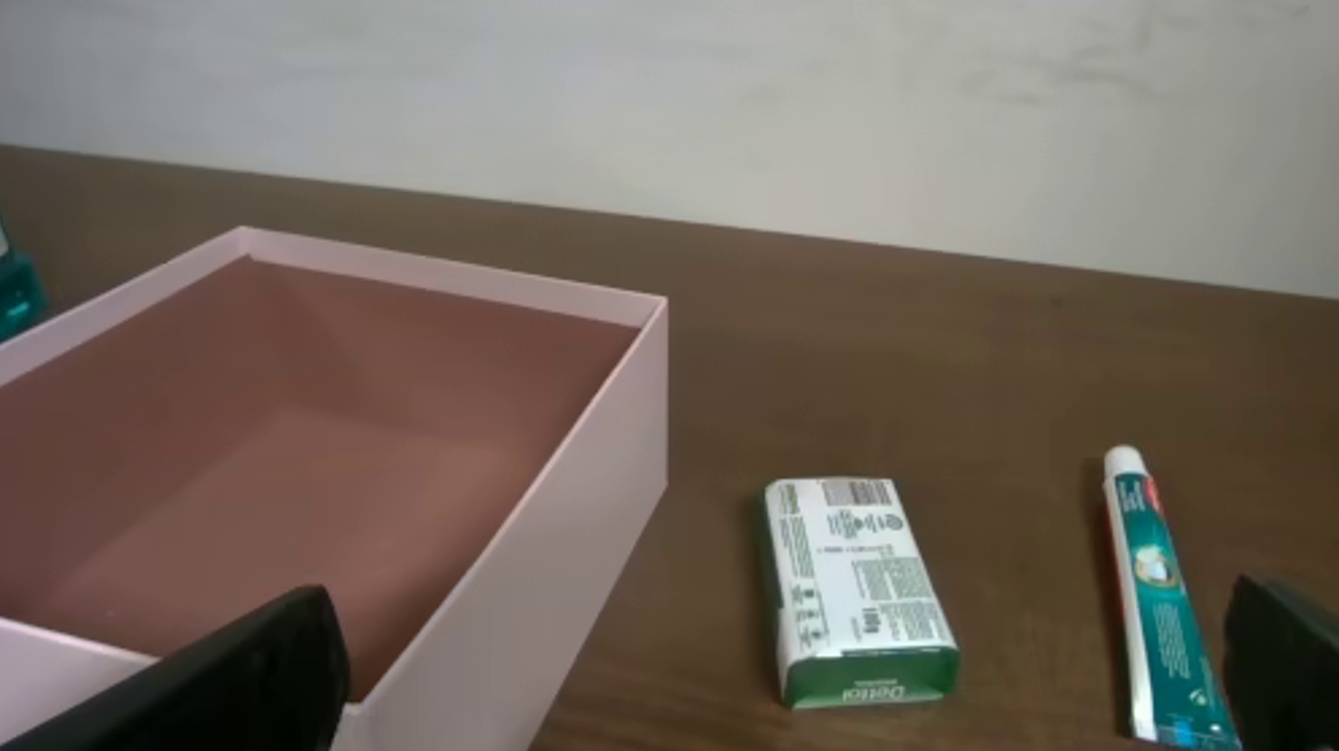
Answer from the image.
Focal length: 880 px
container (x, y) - (262,480)
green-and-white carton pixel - (855,588)
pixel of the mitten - Not in the image
